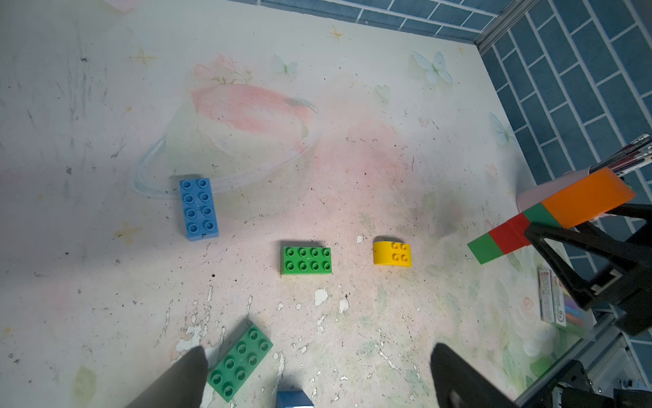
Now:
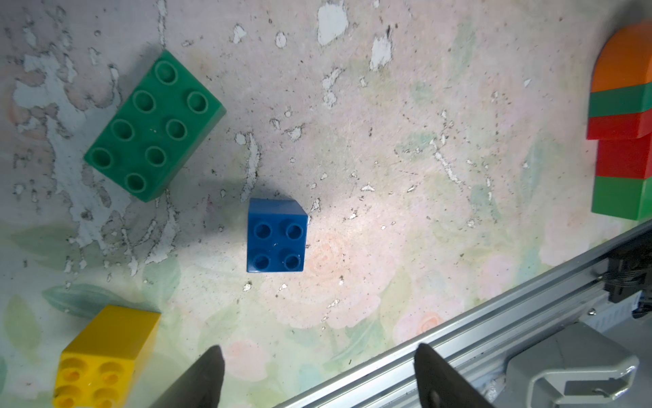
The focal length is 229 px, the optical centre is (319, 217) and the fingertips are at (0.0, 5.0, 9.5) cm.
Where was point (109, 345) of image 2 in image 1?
out of view
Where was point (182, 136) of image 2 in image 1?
[255, 364]
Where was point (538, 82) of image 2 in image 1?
[424, 308]
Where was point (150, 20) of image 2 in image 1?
[244, 305]
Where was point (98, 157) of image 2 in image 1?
[215, 379]
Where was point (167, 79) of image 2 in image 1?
[253, 337]
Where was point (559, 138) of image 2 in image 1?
[447, 335]
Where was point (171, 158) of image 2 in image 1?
[247, 375]
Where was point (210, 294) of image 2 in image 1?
out of view
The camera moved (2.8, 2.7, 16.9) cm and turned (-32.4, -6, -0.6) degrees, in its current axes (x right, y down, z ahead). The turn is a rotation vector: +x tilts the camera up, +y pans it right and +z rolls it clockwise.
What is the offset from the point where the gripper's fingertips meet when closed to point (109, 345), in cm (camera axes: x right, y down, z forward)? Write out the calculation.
Same point in image 1: out of view, so can't triangulate
Estimated depth ≈ 12.3 cm
Right of the camera ≈ -11.3 cm
Down from the camera ≈ 6.4 cm
From the fingertips = (right, down, depth) - fingertips = (-11.3, 6.4, 12.3) - (0.0, 5.0, 9.5) = (-11.3, 1.4, 2.8) cm
If I closed now, would that point be between the fingertips? no
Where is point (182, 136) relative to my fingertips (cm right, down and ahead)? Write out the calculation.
Same point in image 1: (255, 364)
Lens distortion: small
Without the rotation = (255, 364) rotated by (32.4, 6, 0.6) degrees = (288, 216)
Shift in x = 288 - 182 = 106 px
Pixels from centre = 288 - 319 = -31 px
Depth = (focal length · move right - pixels from centre · move ahead) / shift = (229 · 2.8 - (-31) · 16.9) / 106 = (641.2 - (-523.9)) / 106 = 1165.1 / 106 = 11.0 cm
Right of the camera ≈ -6.6 cm
Down from the camera ≈ -3.6 cm
From the fingertips = (right, down, depth) - fingertips = (-6.6, -3.6, 11.0) - (0.0, 5.0, 9.5) = (-6.6, -8.6, 1.5) cm
If I closed now, would that point be between the fingertips? no
